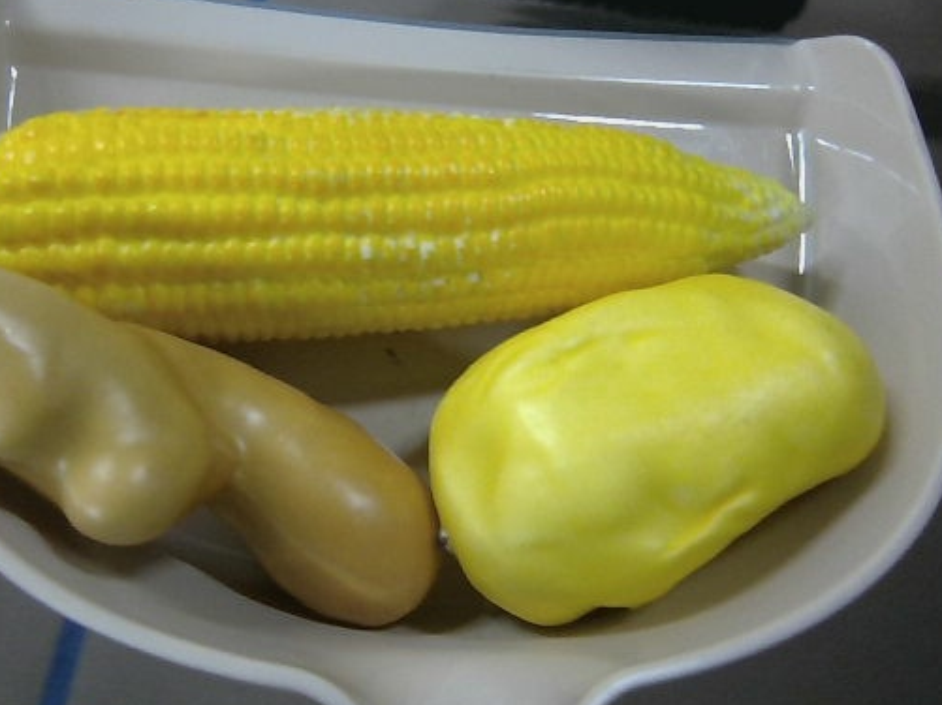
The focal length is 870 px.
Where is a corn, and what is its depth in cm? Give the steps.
Location: (198, 222)
Endpoints: (376, 109), (376, 329)
Apparent size = 329 - 109 = 220 px
True size ≈ 4.7 cm
Distance from the camera = focal length * true size / apparent size = 870 * 4.7 / 220 = 18.6 cm
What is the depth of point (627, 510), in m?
0.153
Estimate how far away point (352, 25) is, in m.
0.237
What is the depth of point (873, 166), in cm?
21.4
